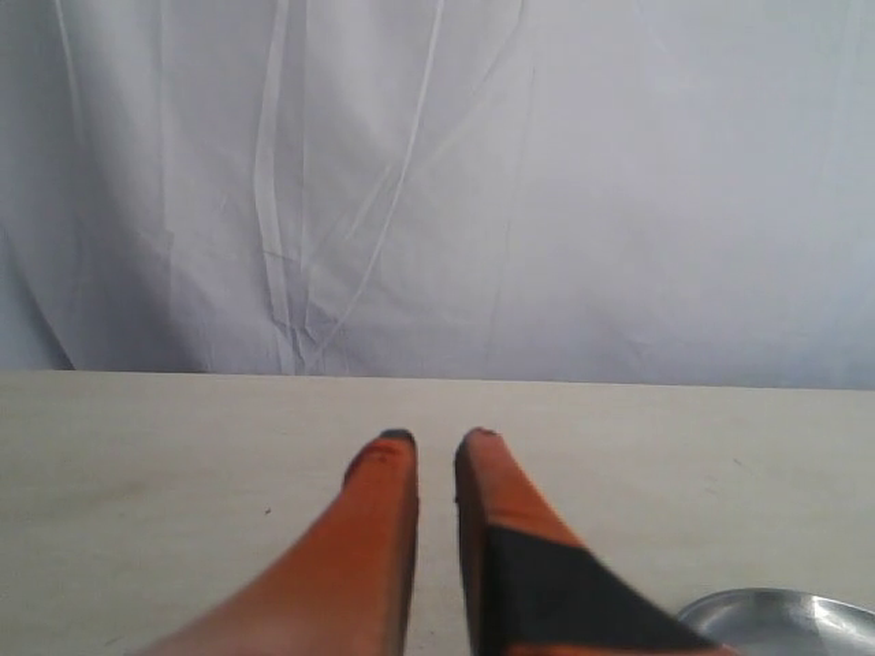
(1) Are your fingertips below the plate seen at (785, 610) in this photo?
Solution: no
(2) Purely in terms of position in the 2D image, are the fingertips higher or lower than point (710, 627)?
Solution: higher
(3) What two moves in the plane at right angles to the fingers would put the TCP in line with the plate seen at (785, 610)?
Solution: right by 18.0 cm, down by 20.4 cm
